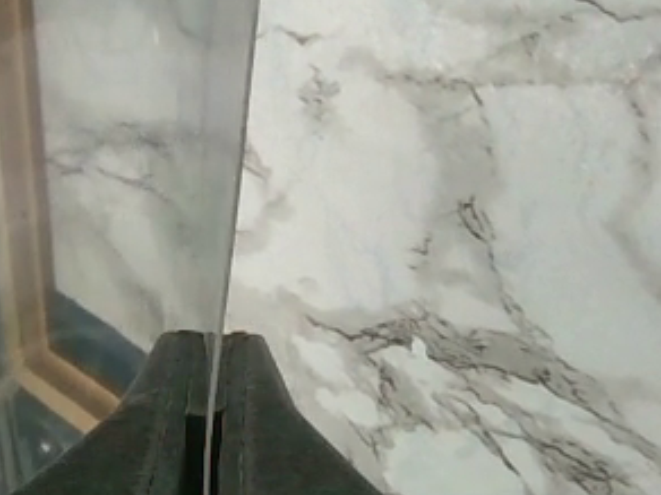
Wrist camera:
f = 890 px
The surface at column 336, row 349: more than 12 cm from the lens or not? yes
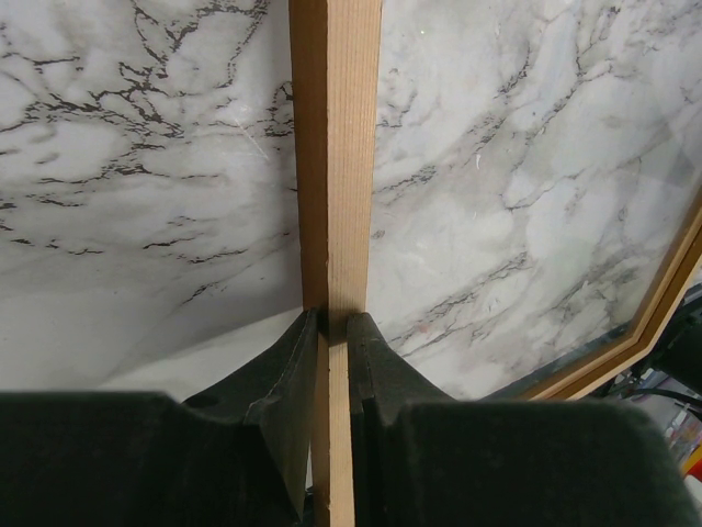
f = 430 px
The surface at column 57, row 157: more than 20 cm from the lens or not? no
